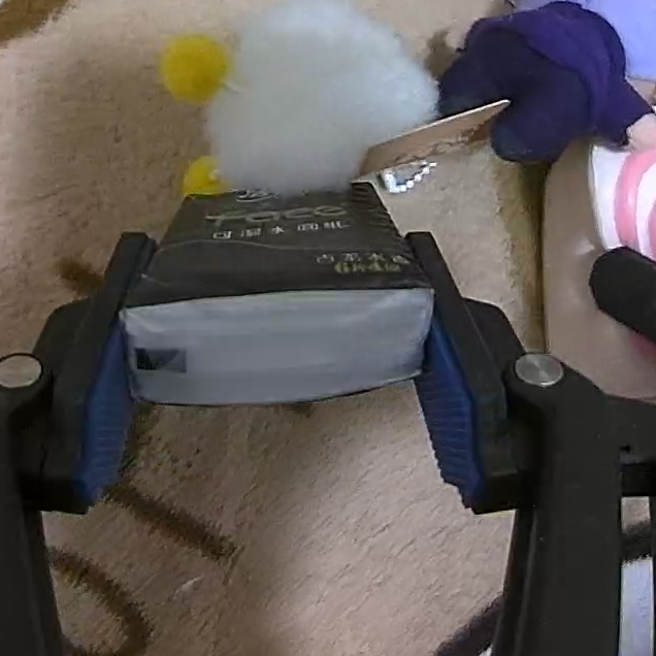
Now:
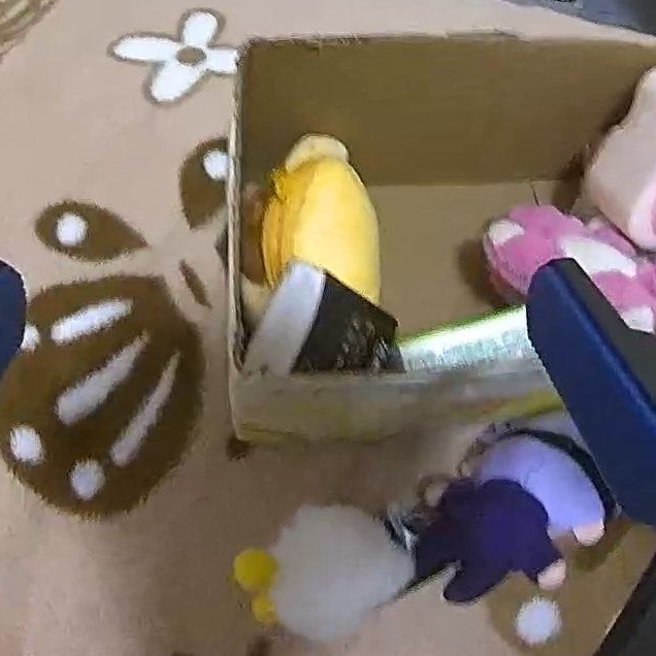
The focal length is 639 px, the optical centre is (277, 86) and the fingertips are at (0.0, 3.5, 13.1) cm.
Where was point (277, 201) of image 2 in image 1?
out of view
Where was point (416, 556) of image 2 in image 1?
[438, 91]
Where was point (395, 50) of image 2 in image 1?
out of view
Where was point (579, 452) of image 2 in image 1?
out of view
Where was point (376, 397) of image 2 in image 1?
out of view
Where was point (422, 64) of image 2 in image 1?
out of view
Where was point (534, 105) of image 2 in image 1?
out of view
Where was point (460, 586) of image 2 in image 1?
[512, 137]
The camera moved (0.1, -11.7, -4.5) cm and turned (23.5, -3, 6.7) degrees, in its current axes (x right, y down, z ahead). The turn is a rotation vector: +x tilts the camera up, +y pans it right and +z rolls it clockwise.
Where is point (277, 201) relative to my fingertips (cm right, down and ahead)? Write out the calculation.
Match in image 1: out of view, so can't triangulate
Estimated depth ≈ 25.4 cm
Right of the camera = (x - centre x) · depth / focal length = (277 - 277) · 25.4 / 639 = 0.0 cm
Down from the camera = (y - centre y) · depth / focal length = (201 - 86) · 25.4 / 639 = 4.6 cm
From the fingertips = (right, down, depth) - fingertips = (0.0, 4.6, 25.4) - (0.0, 3.5, 13.1) = (0.0, 1.1, 12.3) cm
Is that point where the fingertips would close? no
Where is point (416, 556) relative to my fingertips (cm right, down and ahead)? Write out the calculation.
Match in image 1: (438, 91)
Lens distortion: too large to triangulate
Estimated depth ≈ 18.2 cm
Right of the camera ≈ 5.1 cm
Down from the camera ≈ 17.1 cm
From the fingertips = (right, down, depth) - fingertips = (5.1, 17.1, 18.2) - (0.0, 3.5, 13.1) = (5.1, 13.6, 5.1) cm
Is that point where the fingertips would close? no
